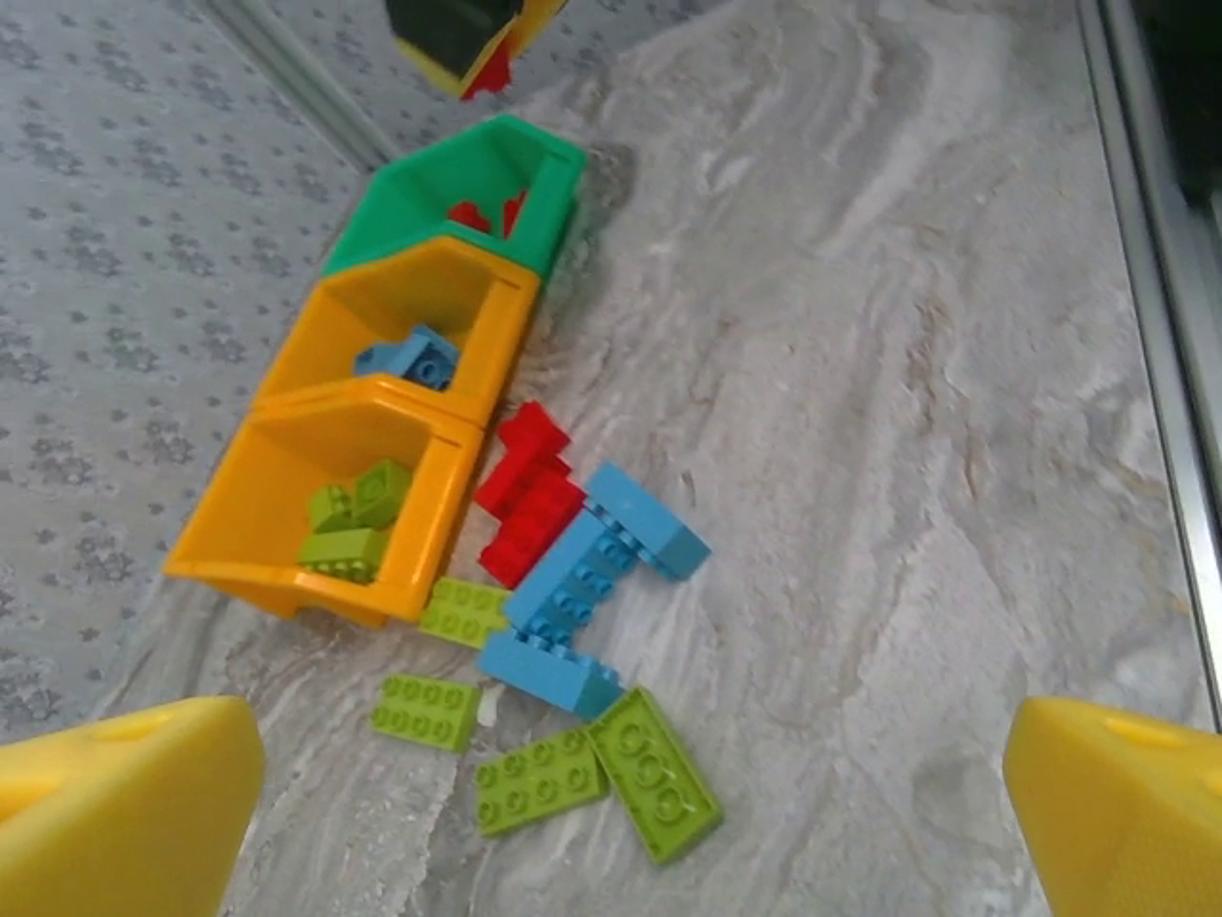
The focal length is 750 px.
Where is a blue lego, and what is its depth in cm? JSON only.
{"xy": [537, 667], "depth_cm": 33.1}
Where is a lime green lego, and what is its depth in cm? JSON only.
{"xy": [655, 778], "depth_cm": 29.7}
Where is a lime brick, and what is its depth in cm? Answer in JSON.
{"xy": [430, 711], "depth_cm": 38.0}
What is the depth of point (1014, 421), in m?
0.31
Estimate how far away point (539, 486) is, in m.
0.41
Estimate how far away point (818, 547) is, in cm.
32.4
